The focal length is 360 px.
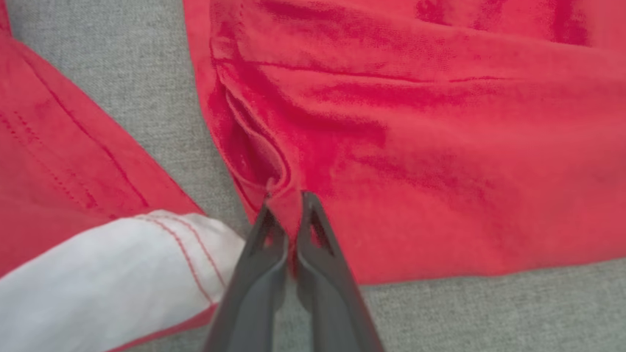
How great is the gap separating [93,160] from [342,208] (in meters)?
0.086

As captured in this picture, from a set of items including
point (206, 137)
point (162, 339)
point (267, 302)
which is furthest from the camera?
point (206, 137)

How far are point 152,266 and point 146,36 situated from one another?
3.89 inches

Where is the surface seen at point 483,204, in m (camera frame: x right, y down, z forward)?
(0.056, 0.009, 0.123)

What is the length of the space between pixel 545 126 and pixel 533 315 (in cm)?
6.7

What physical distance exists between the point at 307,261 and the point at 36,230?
6.7 centimetres

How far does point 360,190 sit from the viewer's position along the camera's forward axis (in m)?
0.124

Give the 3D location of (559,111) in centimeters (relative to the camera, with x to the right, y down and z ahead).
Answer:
(8.9, -2.3, 13.7)

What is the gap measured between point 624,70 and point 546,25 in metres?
0.042

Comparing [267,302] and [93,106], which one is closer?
[267,302]

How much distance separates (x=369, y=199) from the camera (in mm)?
124

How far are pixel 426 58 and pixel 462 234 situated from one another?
6.3 centimetres

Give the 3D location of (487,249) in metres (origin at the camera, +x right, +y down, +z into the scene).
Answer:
(0.058, 0.025, 0.124)

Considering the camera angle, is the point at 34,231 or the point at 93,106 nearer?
the point at 34,231

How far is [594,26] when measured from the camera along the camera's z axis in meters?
0.165

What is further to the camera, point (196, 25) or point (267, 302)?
point (196, 25)

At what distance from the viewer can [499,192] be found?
0.399 feet

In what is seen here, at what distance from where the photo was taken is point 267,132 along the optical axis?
12.2 centimetres

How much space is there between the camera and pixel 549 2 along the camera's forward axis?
175mm

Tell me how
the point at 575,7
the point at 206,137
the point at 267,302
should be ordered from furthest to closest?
the point at 575,7
the point at 206,137
the point at 267,302

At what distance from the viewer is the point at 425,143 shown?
123 mm

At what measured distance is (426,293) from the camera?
125 mm

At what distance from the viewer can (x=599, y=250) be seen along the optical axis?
13.4cm
